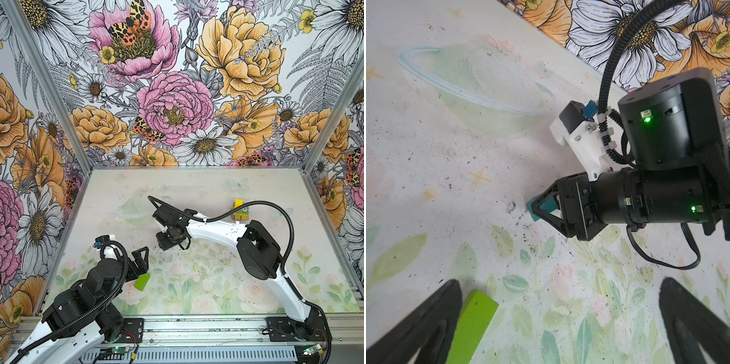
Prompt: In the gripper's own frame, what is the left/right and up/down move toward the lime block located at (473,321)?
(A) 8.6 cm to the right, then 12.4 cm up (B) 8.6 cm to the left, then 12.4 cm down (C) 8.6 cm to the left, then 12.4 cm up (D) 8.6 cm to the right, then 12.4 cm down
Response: (B) 8.6 cm to the left, then 12.4 cm down

